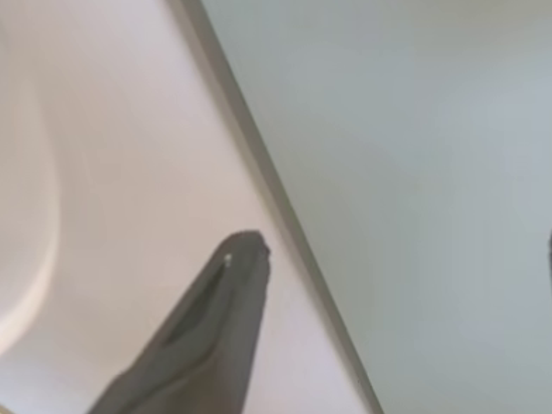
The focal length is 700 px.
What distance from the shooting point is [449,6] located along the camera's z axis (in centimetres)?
25.5

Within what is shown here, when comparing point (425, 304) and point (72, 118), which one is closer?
point (72, 118)

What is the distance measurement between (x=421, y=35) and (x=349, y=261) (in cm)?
13.2

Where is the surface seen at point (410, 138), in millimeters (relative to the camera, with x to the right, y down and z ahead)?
(58, -30, 299)

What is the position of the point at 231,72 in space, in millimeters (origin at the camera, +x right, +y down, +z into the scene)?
(-18, -56, 292)

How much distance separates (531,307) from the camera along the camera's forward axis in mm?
364

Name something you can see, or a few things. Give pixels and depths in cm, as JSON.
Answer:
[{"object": "washing machine", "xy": [76, 76], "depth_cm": 30.1}]

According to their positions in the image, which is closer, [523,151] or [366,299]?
[523,151]

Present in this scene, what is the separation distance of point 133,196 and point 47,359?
0.508ft

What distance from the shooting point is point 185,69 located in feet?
0.953

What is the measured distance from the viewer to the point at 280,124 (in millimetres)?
303

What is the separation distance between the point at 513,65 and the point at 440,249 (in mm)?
110

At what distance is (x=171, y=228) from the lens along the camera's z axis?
1.162ft

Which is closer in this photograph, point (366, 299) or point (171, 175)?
point (171, 175)

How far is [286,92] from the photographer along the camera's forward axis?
292mm

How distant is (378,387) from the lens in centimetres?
42.4

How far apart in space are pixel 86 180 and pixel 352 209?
12.3 centimetres

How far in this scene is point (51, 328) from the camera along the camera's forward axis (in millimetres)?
425
